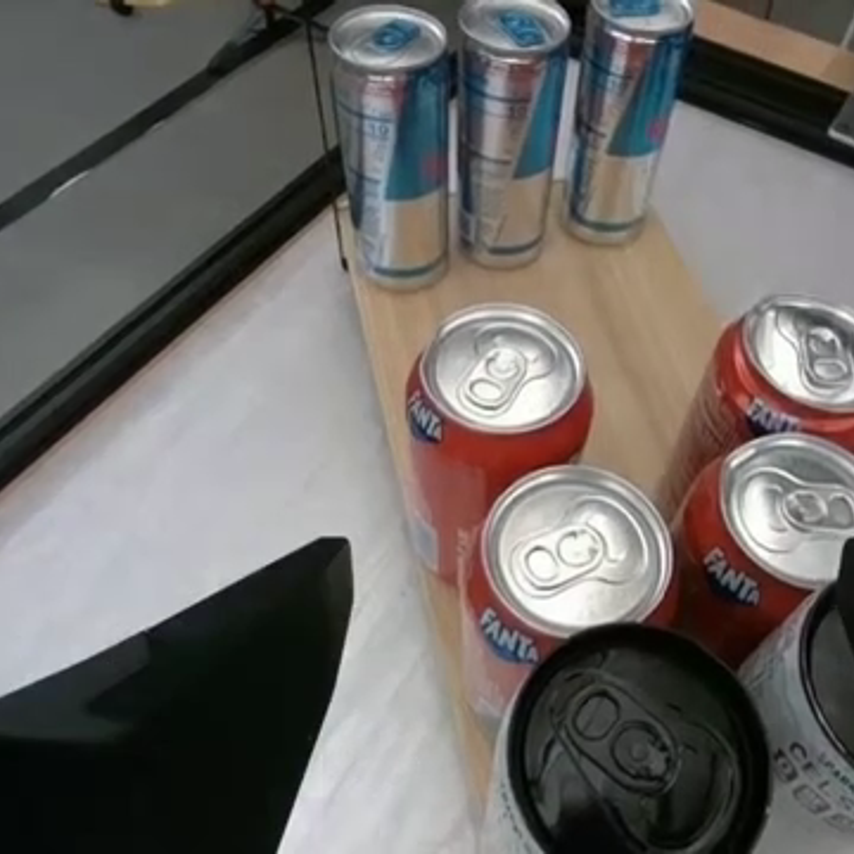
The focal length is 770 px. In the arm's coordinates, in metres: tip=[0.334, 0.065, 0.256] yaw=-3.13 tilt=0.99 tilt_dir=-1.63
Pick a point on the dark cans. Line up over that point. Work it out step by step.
Dark cans: pixel (584, 698)
Spot straight below the gripper: (539, 705)
Offset right in the picture: about 0.009 m
Offset up in the picture: about 0.002 m
Picture right, in the arm's axes = (cos(yaw), sin(yaw)) = (cos(-3.13), sin(-3.13)) = (-1.000, -0.012)
Picture up, in the arm's axes = (-sin(yaw), cos(yaw)) = (0.012, -1.000)
Move = offset right * picture right + offset up * picture up = 0.009 * (-1.000, -0.012) + 0.002 * (0.012, -1.000) = (-0.009, -0.002) m
Goal = tip + move = (0.334, 0.065) + (-0.009, -0.002) = (0.325, 0.063) m
Length of the move = sqrt((-0.009)^2 + (-0.002)^2) = 0.009 m
Lined up before the move (within 0.02 m)? 0.009 < 0.02, so yes
